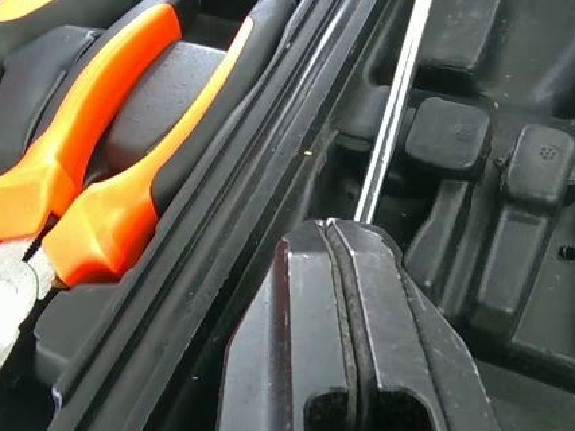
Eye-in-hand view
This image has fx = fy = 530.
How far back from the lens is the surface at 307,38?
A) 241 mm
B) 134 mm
B) 134 mm
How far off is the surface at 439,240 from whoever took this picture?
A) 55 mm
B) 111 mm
B) 111 mm
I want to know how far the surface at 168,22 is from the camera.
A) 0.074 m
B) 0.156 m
B) 0.156 m
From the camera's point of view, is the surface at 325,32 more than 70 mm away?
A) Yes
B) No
A) Yes
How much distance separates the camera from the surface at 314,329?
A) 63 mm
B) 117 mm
A) 63 mm
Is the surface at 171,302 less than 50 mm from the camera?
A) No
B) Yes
A) No
